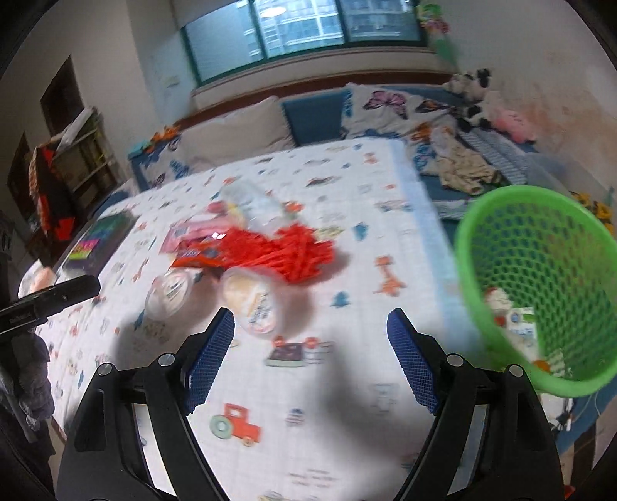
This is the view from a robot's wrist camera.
How far is the point at (443, 281) from me, looking through this camera? Measure in cm.
20.0 cm.
Compute the norm of the vector from the point at (400, 324) to the point at (343, 362). Measure in cm.
9.3 cm.
How far does the point at (264, 165) lie from the point of view of this shot? Measure in cm.
50.3 cm.
what depth is the point at (227, 439) at
Measure in cm.
13.4 cm.
How far off is the point at (316, 97) from whoever took this picture? Measure in cm.
103.6 cm.
Estimate how far from the lens the point at (400, 324) is. Measure in cm.
9.8 cm.
